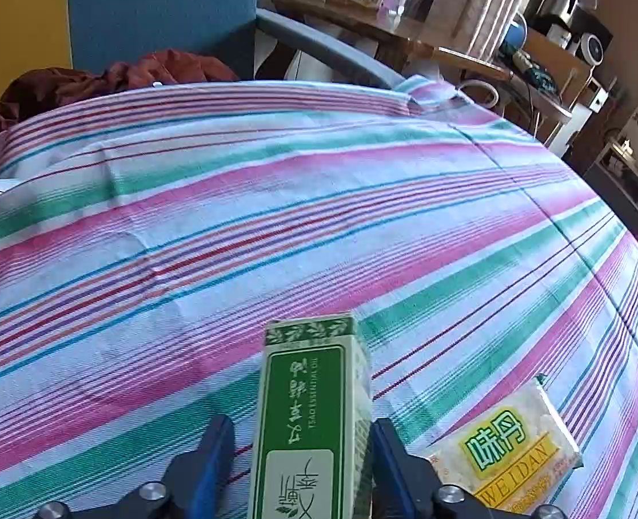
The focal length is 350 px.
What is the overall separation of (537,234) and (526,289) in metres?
0.083

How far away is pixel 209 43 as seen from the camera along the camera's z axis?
0.596 m

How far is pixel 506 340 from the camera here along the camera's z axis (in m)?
0.175

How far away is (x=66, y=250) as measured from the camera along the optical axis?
14.4 centimetres

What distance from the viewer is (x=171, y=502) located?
6.3 centimetres

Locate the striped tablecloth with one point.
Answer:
[188, 276]

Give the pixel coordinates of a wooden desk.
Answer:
(360, 18)

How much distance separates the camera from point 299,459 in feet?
0.276

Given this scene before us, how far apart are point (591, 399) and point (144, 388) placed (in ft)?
0.834

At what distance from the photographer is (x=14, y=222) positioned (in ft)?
0.440

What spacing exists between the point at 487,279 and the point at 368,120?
0.178m

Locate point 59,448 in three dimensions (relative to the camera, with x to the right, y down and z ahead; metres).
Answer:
(-0.097, 0.065, 0.089)

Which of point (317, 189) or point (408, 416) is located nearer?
point (408, 416)

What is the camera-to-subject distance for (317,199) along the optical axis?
0.207 meters

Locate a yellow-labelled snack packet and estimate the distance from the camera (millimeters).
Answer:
[503,447], 112 millimeters

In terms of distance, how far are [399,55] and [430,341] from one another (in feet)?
2.195

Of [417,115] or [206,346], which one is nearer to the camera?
[206,346]

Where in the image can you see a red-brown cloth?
[103,81]

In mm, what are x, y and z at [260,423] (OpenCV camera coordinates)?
(-17, 48, 94)

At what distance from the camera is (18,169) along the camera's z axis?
0.495ft

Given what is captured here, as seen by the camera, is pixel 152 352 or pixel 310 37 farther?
pixel 310 37
